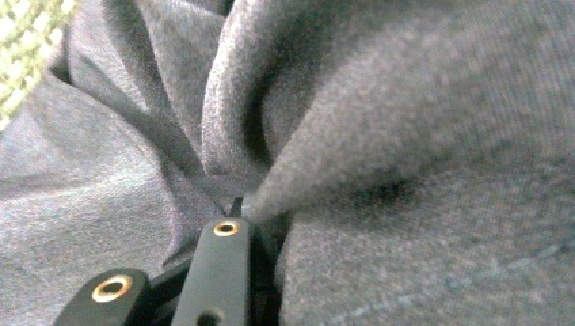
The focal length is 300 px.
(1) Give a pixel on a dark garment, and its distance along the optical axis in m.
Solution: (408,122), 0.059 m
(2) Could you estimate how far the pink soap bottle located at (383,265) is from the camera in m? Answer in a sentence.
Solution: There isn't a pink soap bottle in this view.
